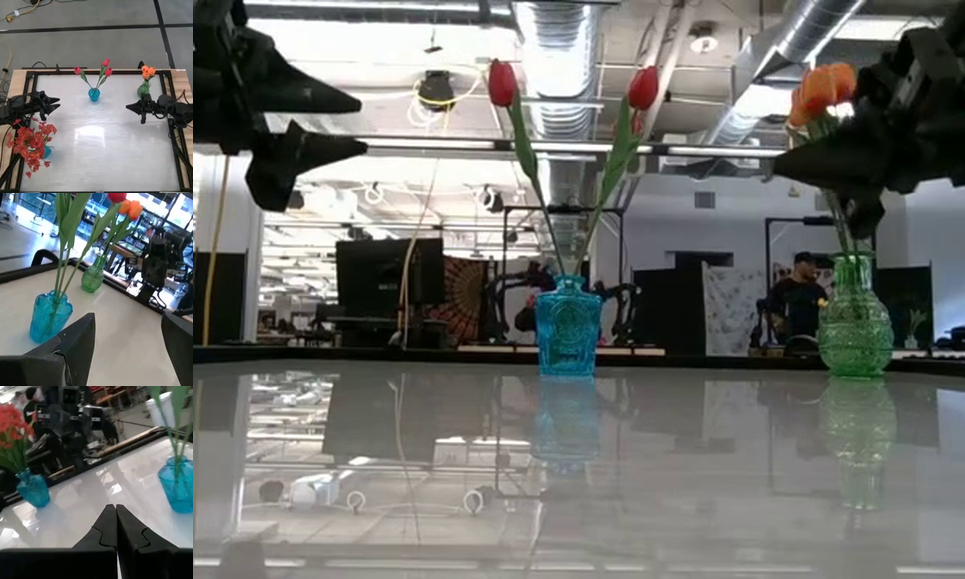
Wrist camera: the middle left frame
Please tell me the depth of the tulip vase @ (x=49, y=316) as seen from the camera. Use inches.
Approximately 12.2 inches.

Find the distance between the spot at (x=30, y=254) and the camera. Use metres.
That's 2.927 metres.

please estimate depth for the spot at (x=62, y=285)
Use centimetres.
Looks like 58.7 centimetres.

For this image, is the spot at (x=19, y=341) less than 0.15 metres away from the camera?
No.

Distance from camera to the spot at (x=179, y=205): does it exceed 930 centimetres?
No.

